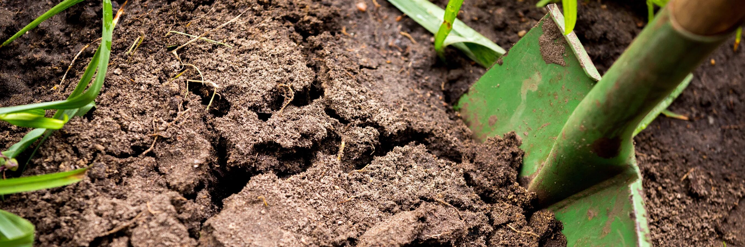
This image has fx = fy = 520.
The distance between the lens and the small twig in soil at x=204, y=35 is 34.9 centimetres.
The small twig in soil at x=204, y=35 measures 0.2 centimetres across.
